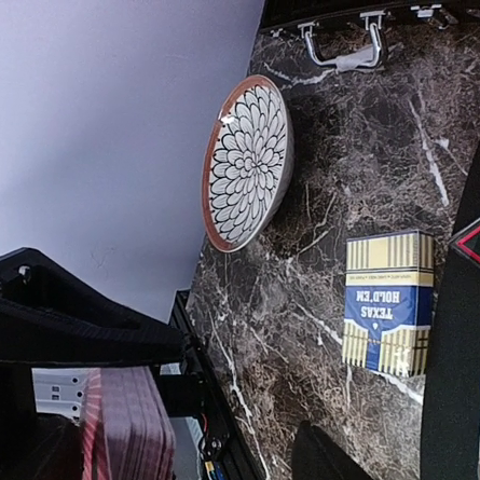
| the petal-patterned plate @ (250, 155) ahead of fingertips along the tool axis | 38.0 cm |
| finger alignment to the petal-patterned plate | right 7.6 cm, up 1.5 cm |
